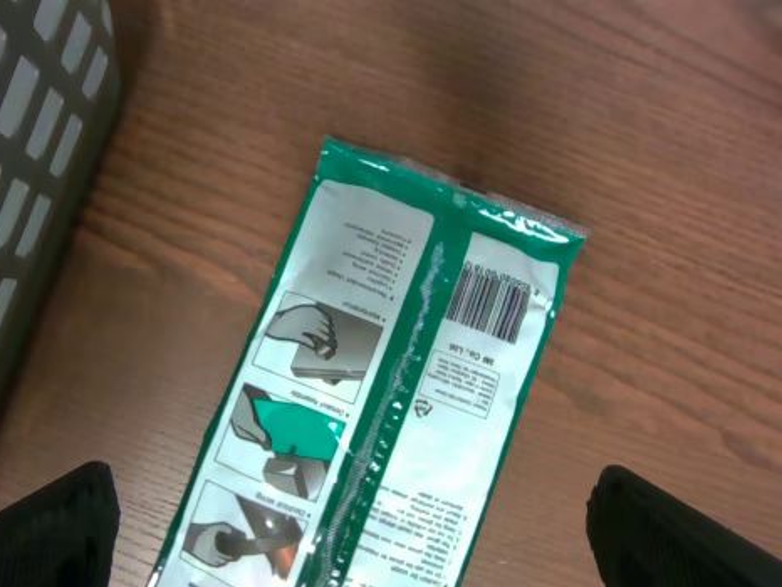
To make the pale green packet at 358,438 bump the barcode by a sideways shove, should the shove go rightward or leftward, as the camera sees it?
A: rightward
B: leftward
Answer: A
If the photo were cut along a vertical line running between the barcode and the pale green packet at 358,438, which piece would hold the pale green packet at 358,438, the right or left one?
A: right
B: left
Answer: B
